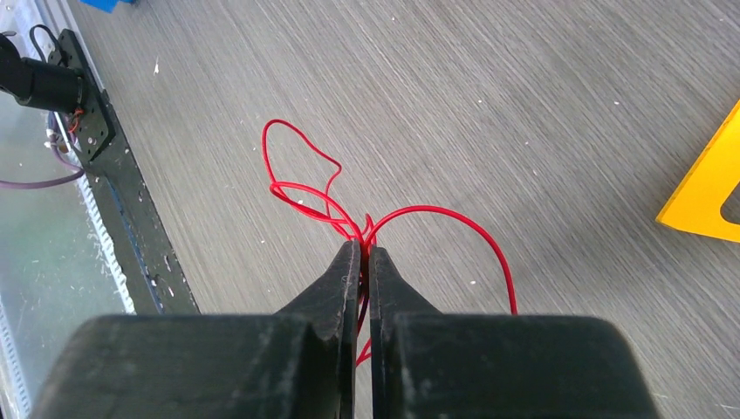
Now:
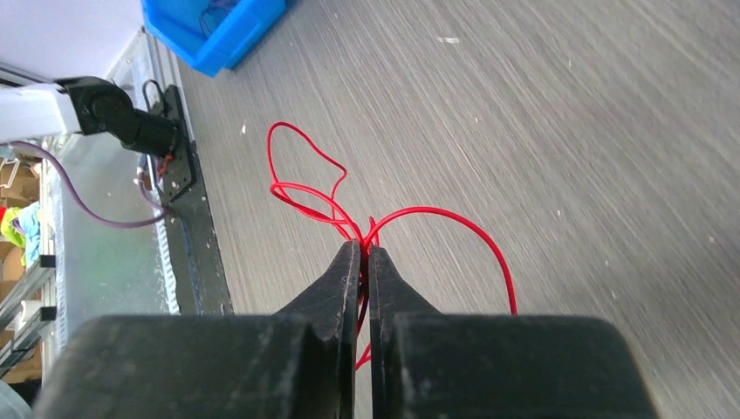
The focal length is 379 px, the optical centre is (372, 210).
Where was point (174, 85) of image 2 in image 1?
[69, 29]
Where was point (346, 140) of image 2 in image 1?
[266, 62]
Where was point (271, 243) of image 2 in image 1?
[205, 184]
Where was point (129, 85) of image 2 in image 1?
[13, 32]
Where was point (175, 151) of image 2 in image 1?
[85, 104]
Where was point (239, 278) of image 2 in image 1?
[178, 227]
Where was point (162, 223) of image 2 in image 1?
[87, 184]
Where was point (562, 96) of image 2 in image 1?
out of view
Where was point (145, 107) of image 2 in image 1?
[37, 56]
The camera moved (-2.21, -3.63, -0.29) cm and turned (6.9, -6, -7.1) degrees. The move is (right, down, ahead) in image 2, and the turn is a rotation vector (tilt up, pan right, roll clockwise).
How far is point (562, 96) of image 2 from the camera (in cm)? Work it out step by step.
In image 1: out of view, so can't triangulate
Estimated depth ≈ 28.9 cm
